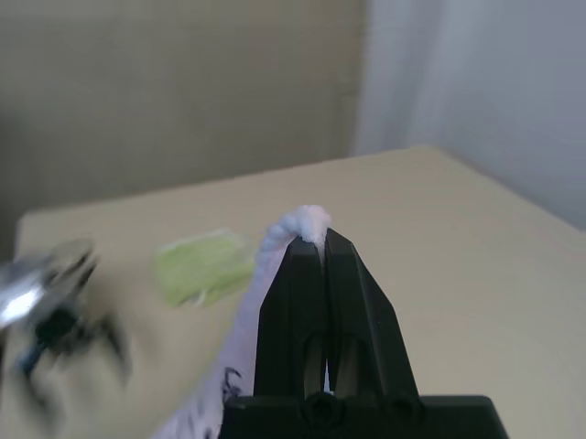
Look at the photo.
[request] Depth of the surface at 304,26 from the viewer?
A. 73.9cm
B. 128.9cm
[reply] B. 128.9cm
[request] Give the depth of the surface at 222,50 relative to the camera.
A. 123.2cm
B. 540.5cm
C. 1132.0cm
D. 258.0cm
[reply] A. 123.2cm
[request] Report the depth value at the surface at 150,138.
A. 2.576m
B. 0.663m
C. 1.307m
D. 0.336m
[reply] C. 1.307m
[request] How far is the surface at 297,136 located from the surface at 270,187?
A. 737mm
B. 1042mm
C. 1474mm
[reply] A. 737mm
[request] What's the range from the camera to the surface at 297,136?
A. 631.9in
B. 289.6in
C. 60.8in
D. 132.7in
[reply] C. 60.8in
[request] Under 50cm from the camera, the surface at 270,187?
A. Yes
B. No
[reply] B. No
